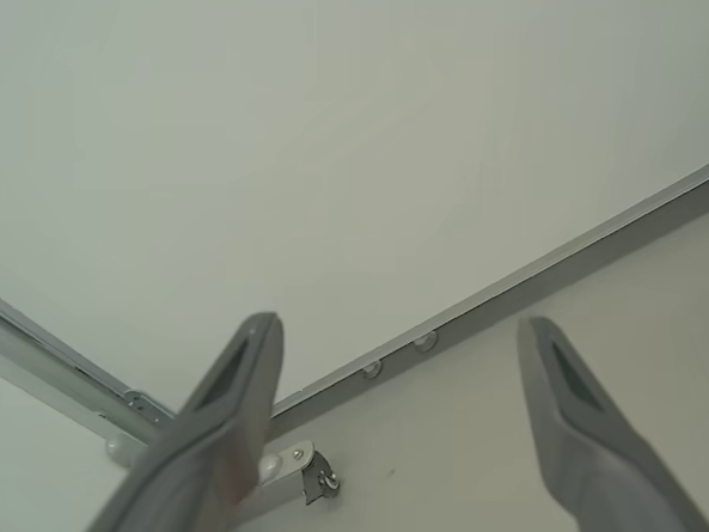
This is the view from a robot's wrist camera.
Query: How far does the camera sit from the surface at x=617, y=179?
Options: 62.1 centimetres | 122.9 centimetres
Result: 62.1 centimetres
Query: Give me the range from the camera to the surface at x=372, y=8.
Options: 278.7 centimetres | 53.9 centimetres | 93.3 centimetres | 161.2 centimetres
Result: 53.9 centimetres
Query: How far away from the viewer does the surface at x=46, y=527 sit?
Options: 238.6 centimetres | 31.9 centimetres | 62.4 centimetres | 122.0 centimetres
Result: 62.4 centimetres
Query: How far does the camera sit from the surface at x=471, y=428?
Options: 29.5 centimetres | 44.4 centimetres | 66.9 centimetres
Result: 66.9 centimetres
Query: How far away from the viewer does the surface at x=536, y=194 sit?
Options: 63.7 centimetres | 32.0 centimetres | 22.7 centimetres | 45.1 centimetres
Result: 63.7 centimetres
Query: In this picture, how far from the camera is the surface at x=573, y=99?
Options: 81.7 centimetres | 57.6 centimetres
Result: 57.6 centimetres
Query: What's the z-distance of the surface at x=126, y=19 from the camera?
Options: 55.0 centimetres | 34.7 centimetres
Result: 55.0 centimetres
